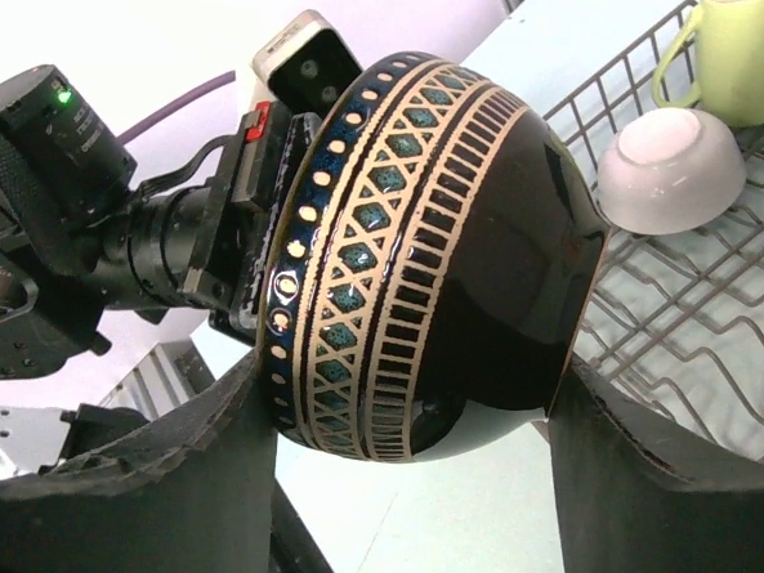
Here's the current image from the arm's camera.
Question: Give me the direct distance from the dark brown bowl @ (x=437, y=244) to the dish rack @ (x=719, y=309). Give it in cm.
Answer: 33.9

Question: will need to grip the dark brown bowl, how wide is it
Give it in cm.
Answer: 6.8

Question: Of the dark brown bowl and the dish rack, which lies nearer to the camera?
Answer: dark brown bowl

